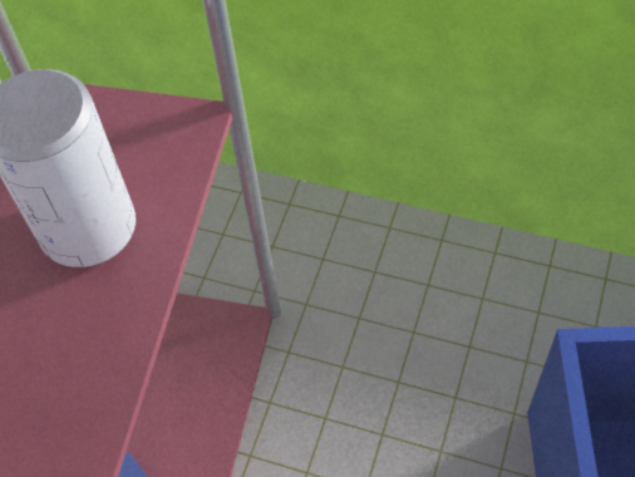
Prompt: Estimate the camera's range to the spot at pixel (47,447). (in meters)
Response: 0.56

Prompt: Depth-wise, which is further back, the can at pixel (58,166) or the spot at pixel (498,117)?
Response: spot at pixel (498,117)

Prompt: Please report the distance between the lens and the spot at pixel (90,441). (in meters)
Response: 0.56

